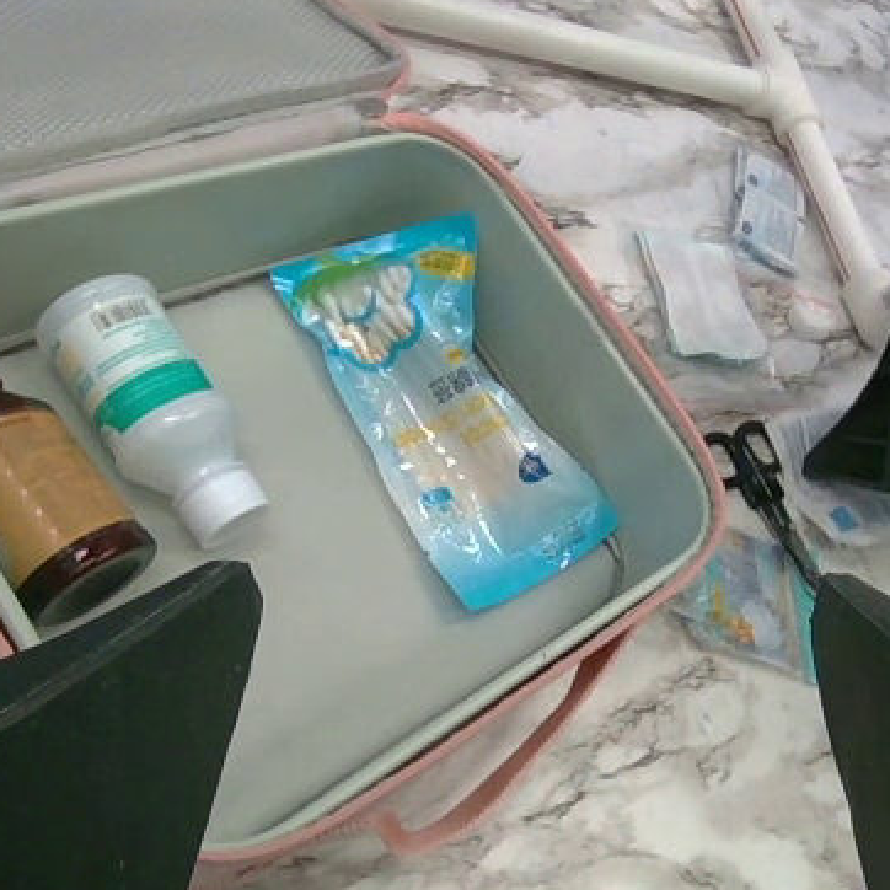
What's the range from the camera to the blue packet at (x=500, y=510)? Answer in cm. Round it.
~41 centimetres.
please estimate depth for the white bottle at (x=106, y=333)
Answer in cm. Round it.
~34 centimetres.
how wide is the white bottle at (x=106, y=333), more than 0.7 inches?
Yes.
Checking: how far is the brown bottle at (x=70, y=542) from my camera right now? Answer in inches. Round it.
~12 inches.
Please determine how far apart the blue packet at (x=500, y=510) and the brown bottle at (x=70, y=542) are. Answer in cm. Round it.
~17 centimetres.
